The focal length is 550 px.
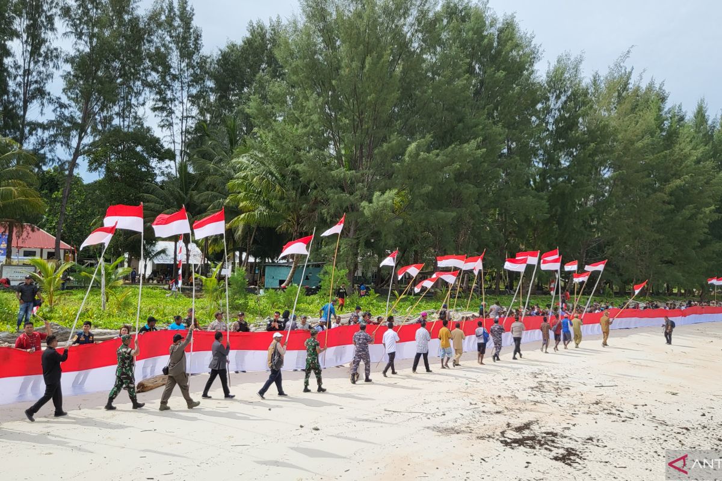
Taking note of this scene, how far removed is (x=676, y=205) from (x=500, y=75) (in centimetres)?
2760

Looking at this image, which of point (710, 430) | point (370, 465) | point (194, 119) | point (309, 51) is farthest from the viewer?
point (194, 119)

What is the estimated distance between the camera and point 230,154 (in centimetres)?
4291

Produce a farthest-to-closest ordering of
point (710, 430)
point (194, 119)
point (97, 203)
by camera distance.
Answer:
point (194, 119)
point (97, 203)
point (710, 430)

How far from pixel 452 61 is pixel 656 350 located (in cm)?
2134

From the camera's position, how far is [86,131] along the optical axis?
3544cm

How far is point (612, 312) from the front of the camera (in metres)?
35.0

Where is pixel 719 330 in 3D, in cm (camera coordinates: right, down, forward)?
(2442, 612, 3766)

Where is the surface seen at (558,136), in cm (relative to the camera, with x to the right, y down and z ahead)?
(1616, -854, 4525)

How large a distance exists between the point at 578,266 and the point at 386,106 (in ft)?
83.1

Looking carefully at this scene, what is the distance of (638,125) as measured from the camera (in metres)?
45.8

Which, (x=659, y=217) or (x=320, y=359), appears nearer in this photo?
(x=320, y=359)

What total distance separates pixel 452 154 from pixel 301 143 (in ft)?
29.5

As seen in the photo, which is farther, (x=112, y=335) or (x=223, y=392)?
(x=112, y=335)

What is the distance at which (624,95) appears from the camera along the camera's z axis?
50.1 meters

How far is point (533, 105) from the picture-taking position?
42.5 meters

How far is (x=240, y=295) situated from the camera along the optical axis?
918 inches

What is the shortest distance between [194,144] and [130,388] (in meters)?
41.1

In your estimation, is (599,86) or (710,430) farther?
(599,86)

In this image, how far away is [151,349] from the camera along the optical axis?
13.4 m

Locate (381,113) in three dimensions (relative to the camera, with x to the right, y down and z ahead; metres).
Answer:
(1.19, -7.52, 32.69)

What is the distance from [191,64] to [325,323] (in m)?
37.4

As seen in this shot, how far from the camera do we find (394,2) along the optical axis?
108 ft
